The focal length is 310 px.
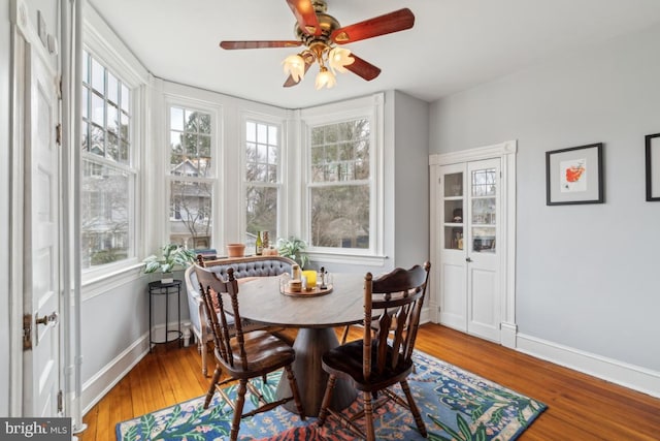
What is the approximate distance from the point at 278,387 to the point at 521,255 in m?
2.64

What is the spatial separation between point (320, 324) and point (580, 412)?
2.01m

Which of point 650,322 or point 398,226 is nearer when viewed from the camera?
point 650,322

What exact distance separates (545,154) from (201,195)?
12.1 ft

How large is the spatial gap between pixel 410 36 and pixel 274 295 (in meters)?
2.31

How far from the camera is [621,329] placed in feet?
8.27

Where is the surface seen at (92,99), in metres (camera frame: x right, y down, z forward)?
(-1.87, -0.95, 2.43)

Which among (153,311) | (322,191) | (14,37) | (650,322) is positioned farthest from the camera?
(322,191)

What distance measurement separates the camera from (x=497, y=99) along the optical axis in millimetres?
3324

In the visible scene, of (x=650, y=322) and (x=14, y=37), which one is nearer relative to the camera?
(x=14, y=37)

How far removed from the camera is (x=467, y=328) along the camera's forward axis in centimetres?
360

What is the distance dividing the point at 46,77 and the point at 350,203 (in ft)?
10.1

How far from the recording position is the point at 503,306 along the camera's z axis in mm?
3273

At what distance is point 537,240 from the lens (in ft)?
9.93

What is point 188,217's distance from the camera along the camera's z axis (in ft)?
11.7

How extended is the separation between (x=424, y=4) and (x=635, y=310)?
9.39 ft

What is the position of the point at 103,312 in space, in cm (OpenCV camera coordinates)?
(-176, 71, 239)

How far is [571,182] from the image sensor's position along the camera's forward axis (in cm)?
279

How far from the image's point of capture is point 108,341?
2453mm

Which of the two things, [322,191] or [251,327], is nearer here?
[251,327]

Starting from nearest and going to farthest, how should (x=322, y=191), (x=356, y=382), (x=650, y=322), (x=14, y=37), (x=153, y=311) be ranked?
1. (x=14, y=37)
2. (x=356, y=382)
3. (x=650, y=322)
4. (x=153, y=311)
5. (x=322, y=191)

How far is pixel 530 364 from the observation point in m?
2.84

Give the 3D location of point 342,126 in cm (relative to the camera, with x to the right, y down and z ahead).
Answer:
(17, -124, 406)
